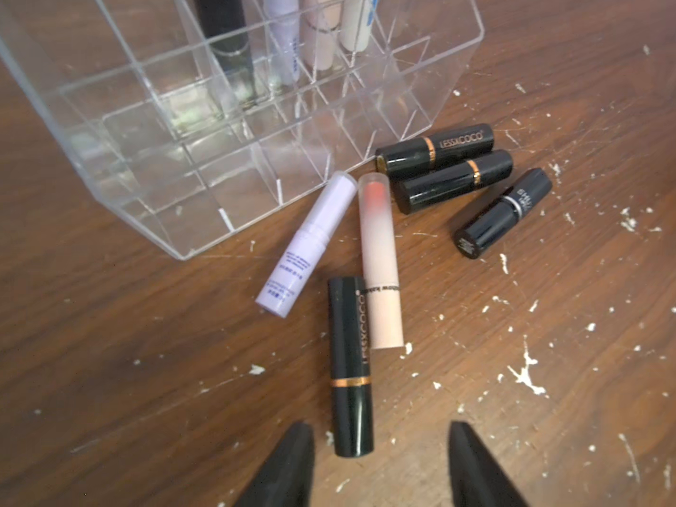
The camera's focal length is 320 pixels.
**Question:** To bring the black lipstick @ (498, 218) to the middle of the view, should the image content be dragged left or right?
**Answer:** left

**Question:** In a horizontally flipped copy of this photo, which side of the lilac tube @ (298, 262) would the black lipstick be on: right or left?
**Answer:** left

